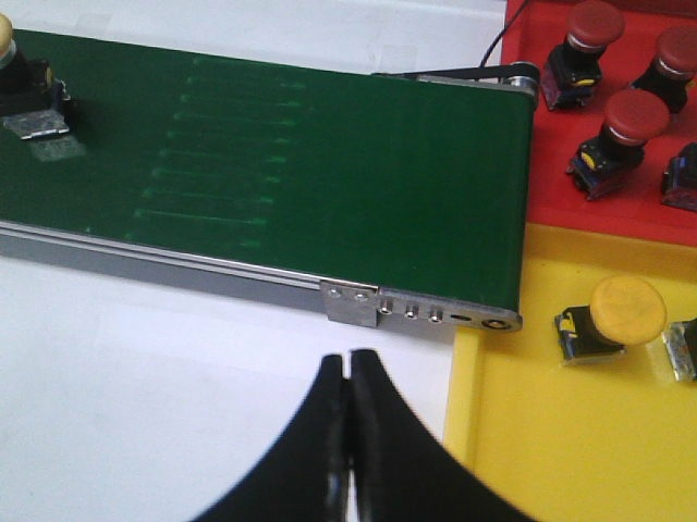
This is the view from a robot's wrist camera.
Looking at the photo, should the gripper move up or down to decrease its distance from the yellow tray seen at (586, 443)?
Down.
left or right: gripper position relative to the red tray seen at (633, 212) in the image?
Left.
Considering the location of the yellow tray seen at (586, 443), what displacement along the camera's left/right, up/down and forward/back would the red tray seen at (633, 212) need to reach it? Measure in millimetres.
Left: 60 mm, down: 143 mm and back: 60 mm.
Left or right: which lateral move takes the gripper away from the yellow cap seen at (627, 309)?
Left.
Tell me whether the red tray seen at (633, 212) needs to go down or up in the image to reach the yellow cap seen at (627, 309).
Down.
